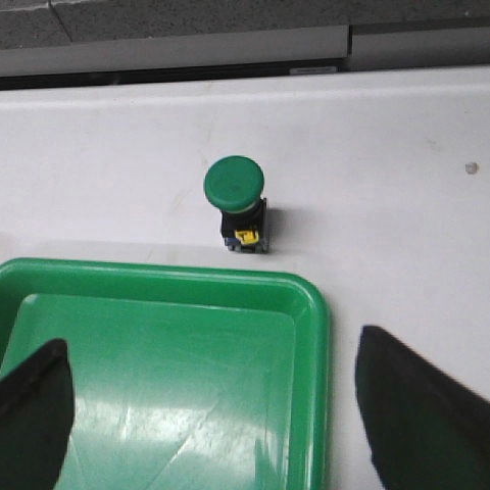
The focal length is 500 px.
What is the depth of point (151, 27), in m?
0.394
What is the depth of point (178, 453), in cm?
32.2
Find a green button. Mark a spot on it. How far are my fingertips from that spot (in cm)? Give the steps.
Where the fingertips would meet: pixel (220, 371), depth ≈ 11.7 cm
Green button: pixel (235, 179), depth ≈ 31.0 cm
Forward = object depth − fingertip depth = 31.0 − 11.7 = 19.3 cm
Right of the fingertips ≈ 1.4 cm
Down from the fingertips ≈ -6.5 cm
Distance = √(forward² + right² + down²) = √(19.3² + 1.4² + (-6.5)²) = 20.4 cm
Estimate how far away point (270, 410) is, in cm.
32.2
